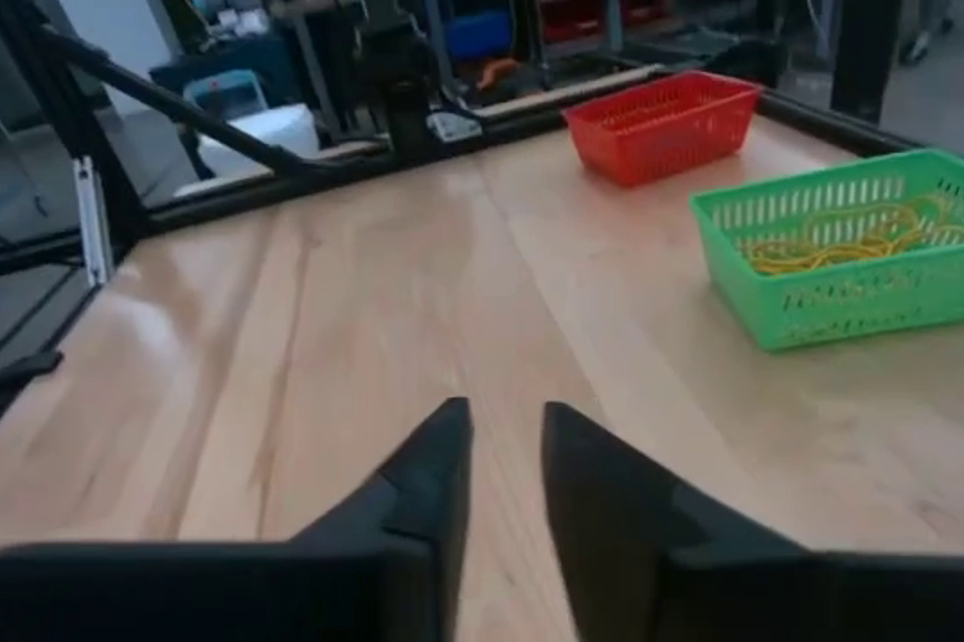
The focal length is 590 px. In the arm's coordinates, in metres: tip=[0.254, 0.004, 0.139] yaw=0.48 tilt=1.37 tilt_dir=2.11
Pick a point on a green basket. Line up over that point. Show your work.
Green basket: at (946, 283)
Spot straight below the gripper: below the picture
Offset right in the picture ≈ 0.207 m
Offset up in the picture ≈ 0.171 m
Picture right, in the arm's axes = (cos(yaw), sin(yaw)) = (cos(0.48), sin(0.48)) = (0.887, 0.462)
Picture up, in the arm's axes = (-sin(yaw), cos(yaw)) = (-0.462, 0.887)
Move = offset right × picture right + offset up × picture up = 0.207 × (0.887, 0.462) + 0.171 × (-0.462, 0.887) = (0.105, 0.247) m
New position = tip + move = (0.254, 0.004) + (0.105, 0.247) = (0.359, 0.251) m
Length of the move = √(0.105² + 0.247²) = 0.268 m
Lined up before moving (within 0.02 m)? 0.268 ≥ 0.02, so no
